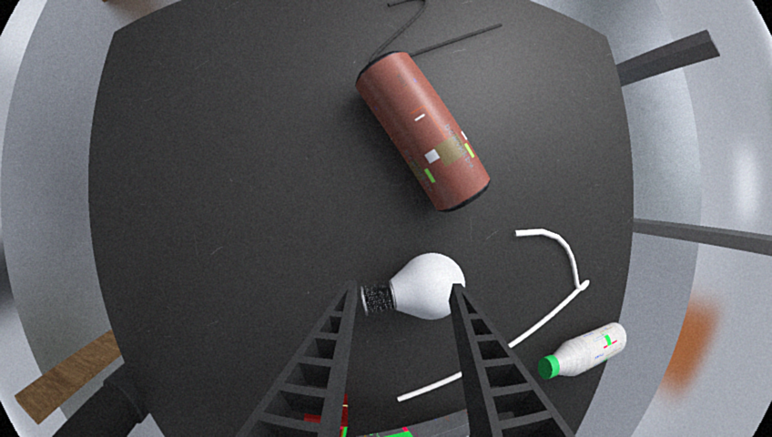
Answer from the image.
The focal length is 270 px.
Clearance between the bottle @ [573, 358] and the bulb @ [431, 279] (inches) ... 7
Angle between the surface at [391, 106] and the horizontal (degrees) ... 45
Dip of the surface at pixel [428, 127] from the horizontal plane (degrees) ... 12
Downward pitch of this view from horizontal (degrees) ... 81
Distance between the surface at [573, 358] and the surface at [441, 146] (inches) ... 12
